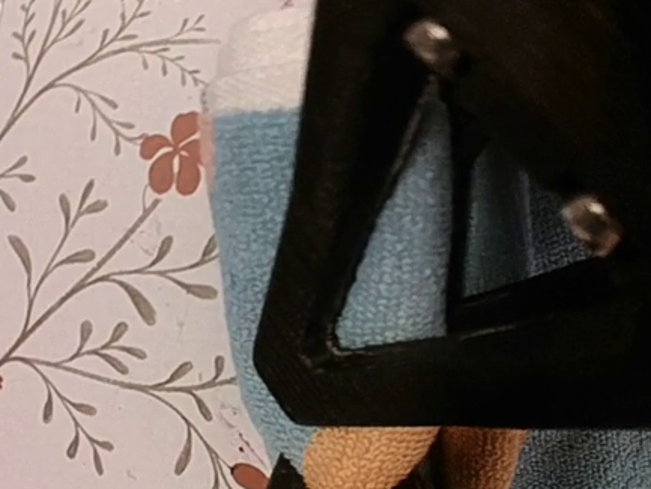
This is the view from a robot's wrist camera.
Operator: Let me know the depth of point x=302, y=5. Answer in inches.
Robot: about 4.4 inches
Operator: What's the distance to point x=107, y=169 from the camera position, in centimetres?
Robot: about 11.2 centimetres
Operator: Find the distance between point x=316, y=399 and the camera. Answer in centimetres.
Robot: about 7.6 centimetres
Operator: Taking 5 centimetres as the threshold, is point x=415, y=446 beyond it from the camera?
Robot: yes
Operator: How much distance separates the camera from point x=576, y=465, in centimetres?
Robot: about 10.6 centimetres
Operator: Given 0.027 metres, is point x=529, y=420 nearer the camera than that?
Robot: no
